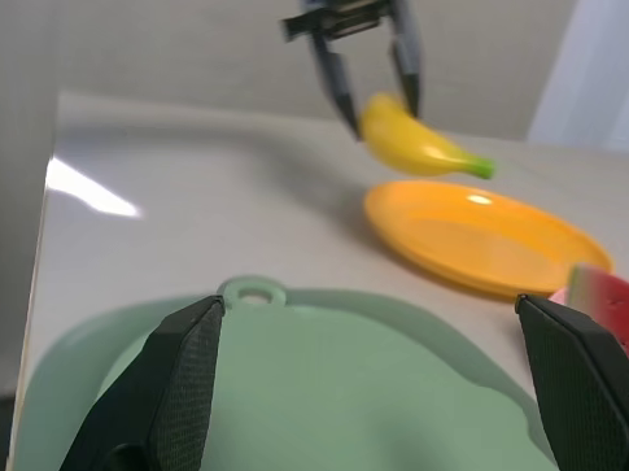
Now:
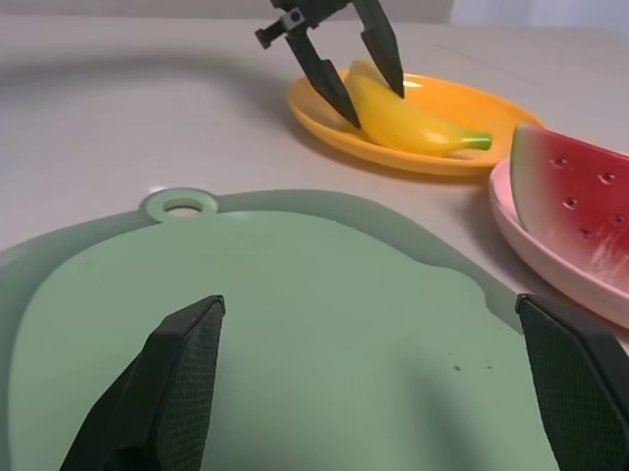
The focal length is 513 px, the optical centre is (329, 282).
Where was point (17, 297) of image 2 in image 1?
[103, 361]
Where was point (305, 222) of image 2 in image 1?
[364, 325]
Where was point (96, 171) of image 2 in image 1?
[185, 252]
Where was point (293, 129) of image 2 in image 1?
[365, 231]
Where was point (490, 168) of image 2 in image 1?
[549, 293]
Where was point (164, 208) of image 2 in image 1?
[239, 294]
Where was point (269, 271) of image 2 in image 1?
[324, 369]
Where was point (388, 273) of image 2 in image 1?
[435, 386]
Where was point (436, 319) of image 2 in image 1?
[476, 440]
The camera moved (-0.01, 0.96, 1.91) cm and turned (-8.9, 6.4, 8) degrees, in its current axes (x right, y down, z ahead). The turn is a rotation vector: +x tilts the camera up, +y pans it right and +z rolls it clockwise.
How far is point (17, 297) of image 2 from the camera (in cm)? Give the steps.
In image 1: (103, 361)
Lens distortion: small
Corrected for the turn = (103, 361) rotated by (8.9, -6.4, -8) degrees = (44, 319)
Disparity in x = 44 - 17 = 27 px
Pixels from centre = 44 - 329 = -285 px
Depth = (focal length · move right - pixels from centre · move ahead) / disparity = (513 · (-0.01) - (-285) · 1.91) / 27 = (-5.13 - (-544.35)) / 27 = 539.22 / 27 = 20.0 cm
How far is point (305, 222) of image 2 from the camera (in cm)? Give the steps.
In image 1: (364, 325)
Lens distortion: small
Corrected for the turn = (364, 325) rotated by (8.9, -6.4, -8) degrees = (307, 244)
Disparity in y = 244 - 222 = 22 px
Pixels from centre = 244 - 282 = -38 px
Depth = (focal length · move down - pixels from centre · move ahead) / disparity = (513 · 0.96 - (-38) · 1.91) / 22 = (492.48 - (-72.58)) / 22 = 565.06 / 22 = 25.7 cm
